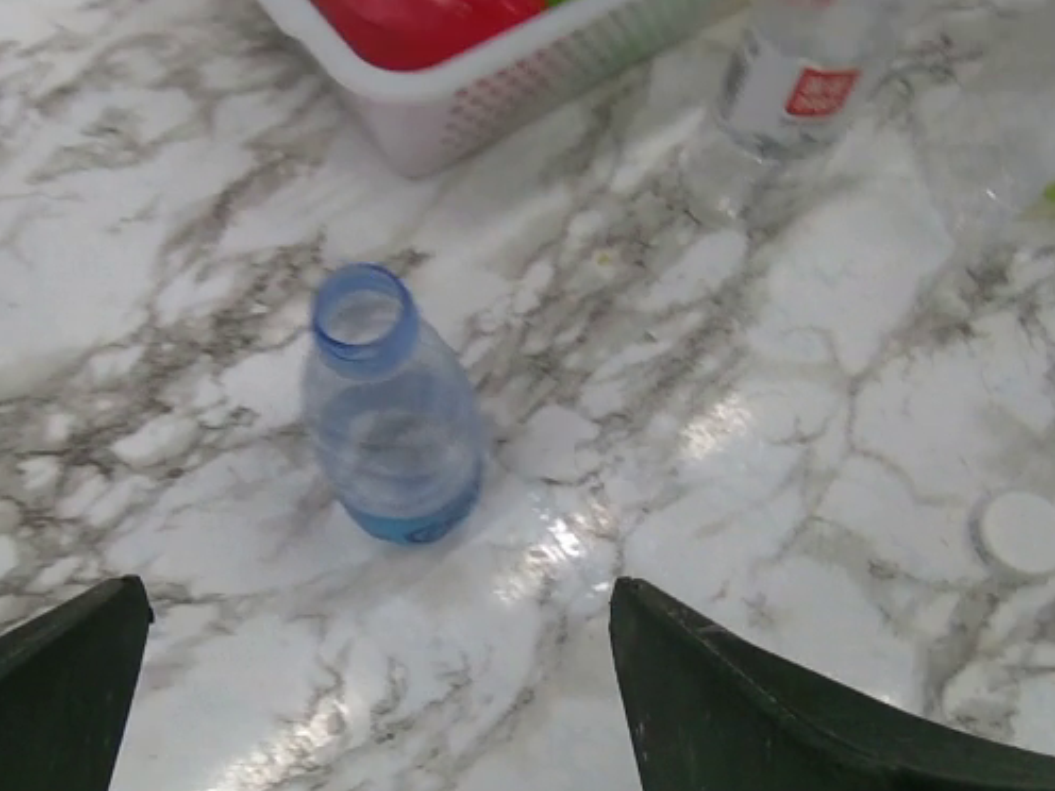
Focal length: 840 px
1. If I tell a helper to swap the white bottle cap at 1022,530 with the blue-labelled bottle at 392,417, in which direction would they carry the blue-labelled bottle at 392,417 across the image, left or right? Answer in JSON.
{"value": "right"}
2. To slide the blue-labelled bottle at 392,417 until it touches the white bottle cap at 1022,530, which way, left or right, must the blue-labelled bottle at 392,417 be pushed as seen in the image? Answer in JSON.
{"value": "right"}
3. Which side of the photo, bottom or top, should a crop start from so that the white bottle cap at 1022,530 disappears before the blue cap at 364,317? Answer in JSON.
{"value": "bottom"}
